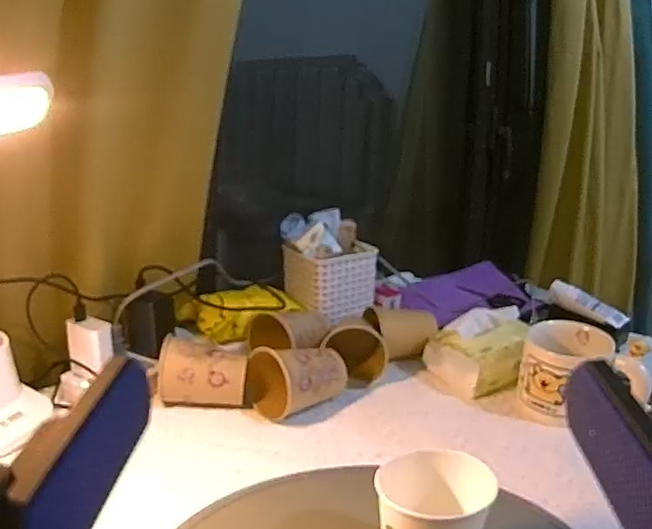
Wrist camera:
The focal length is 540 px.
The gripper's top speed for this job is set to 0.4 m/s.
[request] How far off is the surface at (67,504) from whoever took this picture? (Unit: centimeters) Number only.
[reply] 8.3
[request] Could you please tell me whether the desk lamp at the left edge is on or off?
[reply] Switched on
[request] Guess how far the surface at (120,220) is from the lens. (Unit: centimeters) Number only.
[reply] 53.7
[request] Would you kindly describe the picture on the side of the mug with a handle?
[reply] It has a yellow cartoon animal that looks like a bear.
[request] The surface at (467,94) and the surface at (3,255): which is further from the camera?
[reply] surface at (467,94)
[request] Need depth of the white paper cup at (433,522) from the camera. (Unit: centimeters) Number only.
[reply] 26.7
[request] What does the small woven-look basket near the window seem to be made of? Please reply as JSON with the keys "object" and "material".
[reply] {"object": "basket", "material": "plastic"}
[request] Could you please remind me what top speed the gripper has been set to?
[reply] The gripper's top speed is set to 0.4 m/s.
